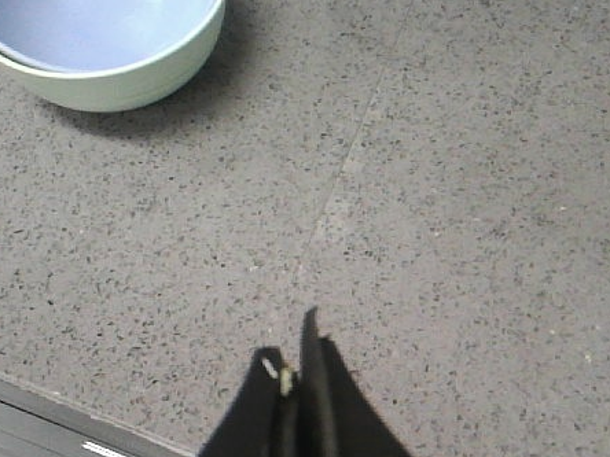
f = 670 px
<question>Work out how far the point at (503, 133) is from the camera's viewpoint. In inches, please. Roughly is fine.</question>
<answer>14 inches</answer>
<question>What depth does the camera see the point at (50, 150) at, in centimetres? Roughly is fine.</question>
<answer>36 centimetres</answer>
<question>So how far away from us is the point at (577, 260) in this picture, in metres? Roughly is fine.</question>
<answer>0.32 metres</answer>
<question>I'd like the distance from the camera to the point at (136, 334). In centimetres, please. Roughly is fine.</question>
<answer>30 centimetres</answer>
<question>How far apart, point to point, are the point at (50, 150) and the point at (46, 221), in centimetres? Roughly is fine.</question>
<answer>5 centimetres</answer>
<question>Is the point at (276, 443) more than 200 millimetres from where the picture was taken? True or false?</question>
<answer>False</answer>
